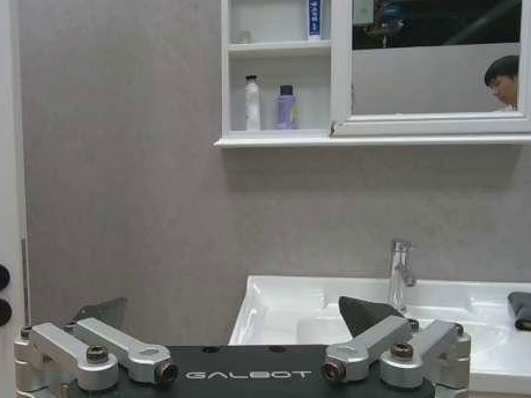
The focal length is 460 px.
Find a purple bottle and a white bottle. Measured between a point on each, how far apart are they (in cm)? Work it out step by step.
Purple bottle: at (286, 102), depth ≈ 121.2 cm
White bottle: at (250, 90), depth ≈ 121.0 cm
Gap in the image plane ≈ 10.1 cm
Depth gap = 121.2 - 121.0 = 0.2 cm
Distance = √(gap in the image plane² + depth gap²) = √(10.1² + 0.2²) = 10.1 cm
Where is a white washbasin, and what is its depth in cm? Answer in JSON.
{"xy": [286, 310], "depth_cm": 122.0}
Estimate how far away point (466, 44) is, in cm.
109.1
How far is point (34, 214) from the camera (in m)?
1.435
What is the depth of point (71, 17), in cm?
135.4
